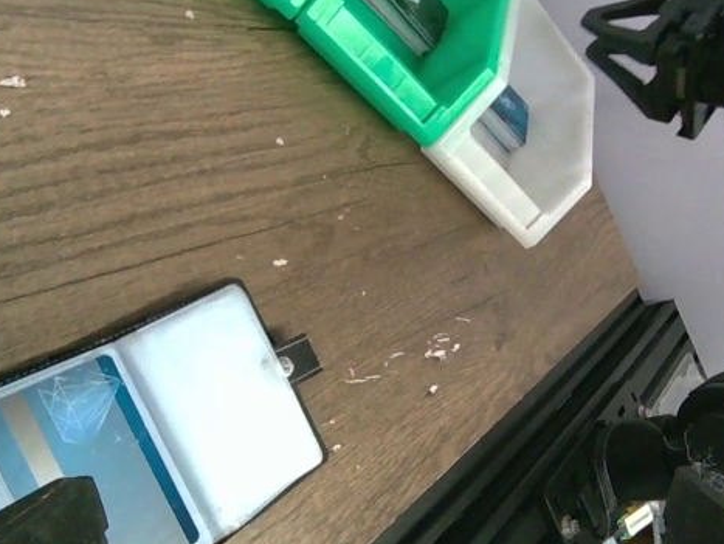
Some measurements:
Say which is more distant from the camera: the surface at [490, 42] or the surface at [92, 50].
The surface at [490, 42].
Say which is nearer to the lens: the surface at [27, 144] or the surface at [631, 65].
The surface at [27, 144].
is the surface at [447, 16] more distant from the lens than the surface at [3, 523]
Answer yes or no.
Yes.
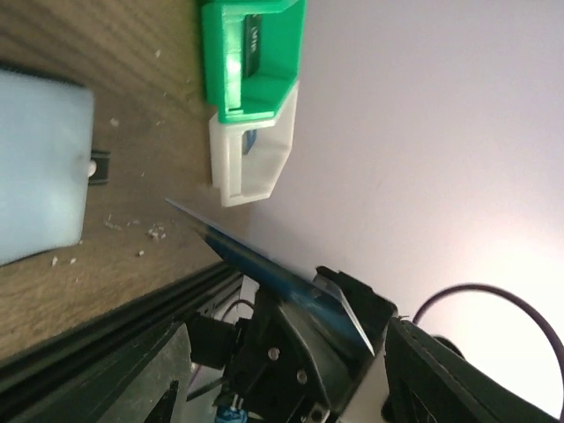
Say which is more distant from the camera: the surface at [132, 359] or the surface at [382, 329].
The surface at [382, 329].
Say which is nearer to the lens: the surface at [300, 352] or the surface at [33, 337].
The surface at [300, 352].
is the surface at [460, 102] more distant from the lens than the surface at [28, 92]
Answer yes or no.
Yes.
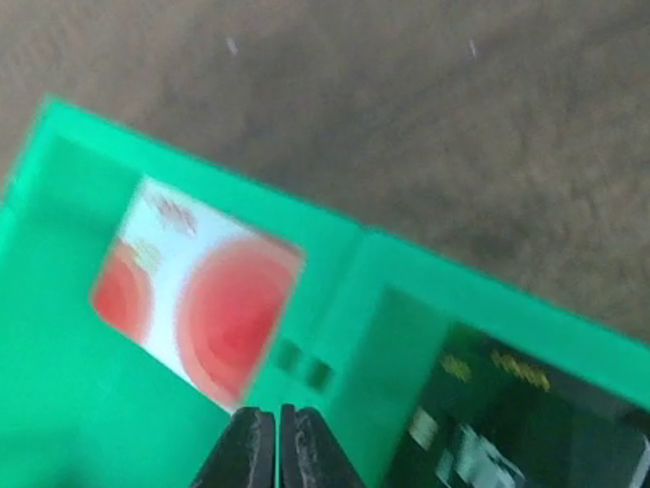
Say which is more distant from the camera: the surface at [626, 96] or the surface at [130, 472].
The surface at [130, 472].
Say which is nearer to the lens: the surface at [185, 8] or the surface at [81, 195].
The surface at [81, 195].
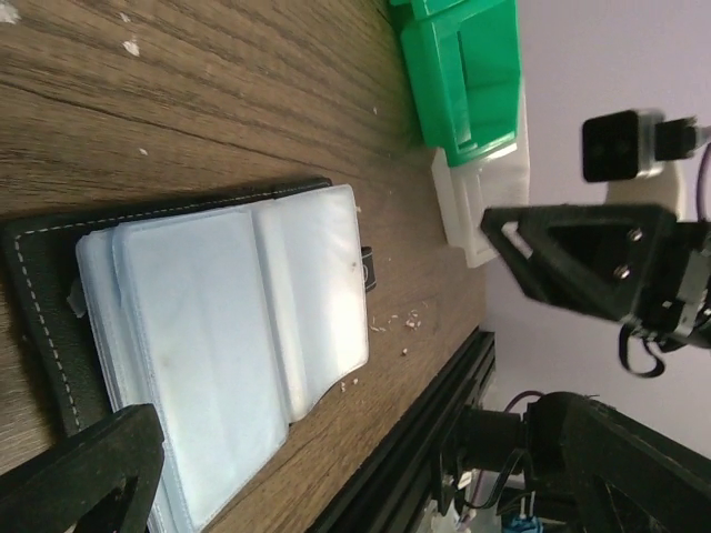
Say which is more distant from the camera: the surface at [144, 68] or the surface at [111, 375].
The surface at [144, 68].
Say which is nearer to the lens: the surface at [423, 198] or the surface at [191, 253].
The surface at [191, 253].
